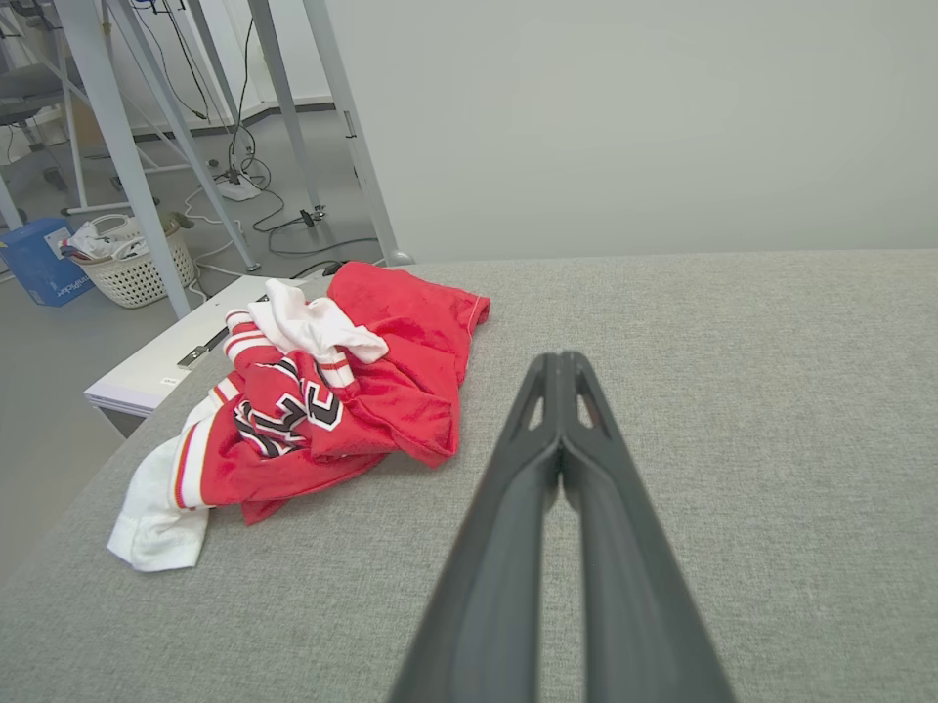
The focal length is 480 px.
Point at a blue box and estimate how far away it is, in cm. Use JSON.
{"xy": [53, 276], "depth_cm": 118.6}
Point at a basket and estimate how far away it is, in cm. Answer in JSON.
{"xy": [126, 279], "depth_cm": 112.3}
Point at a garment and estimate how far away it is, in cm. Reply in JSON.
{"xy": [313, 408], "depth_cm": 24.8}
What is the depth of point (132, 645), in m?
0.210
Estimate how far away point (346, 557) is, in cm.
23.3
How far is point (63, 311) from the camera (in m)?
1.211
